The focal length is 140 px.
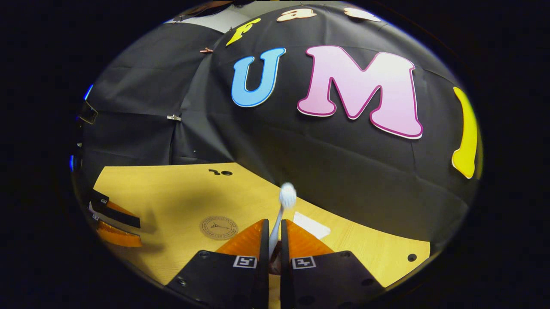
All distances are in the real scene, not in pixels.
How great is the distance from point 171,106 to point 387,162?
3.650 feet

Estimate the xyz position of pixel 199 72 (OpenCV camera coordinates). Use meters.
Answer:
(-0.533, -0.684, 0.669)

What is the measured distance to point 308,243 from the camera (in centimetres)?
8.9

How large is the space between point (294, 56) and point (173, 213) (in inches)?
26.67

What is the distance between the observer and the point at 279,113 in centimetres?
47.2

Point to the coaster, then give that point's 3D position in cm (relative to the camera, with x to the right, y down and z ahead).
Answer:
(218, 227), at (-13.0, 18.0, 25.8)

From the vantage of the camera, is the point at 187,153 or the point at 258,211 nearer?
the point at 258,211

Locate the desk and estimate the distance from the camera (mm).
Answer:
[171,202], 286 mm

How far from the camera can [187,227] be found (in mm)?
220

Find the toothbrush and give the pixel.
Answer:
(281,214)

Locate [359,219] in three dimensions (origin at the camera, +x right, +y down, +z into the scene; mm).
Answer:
(264, 219, 335)

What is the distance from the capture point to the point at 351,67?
26.4 centimetres

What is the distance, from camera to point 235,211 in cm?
34.0

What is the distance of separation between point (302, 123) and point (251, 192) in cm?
32.3

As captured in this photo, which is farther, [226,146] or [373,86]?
[226,146]

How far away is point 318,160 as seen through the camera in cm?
41.0

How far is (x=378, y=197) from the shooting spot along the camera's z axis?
28.6 cm

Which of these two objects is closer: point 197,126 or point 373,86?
point 373,86

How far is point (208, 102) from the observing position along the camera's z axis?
742mm

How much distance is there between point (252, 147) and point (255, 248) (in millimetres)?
555
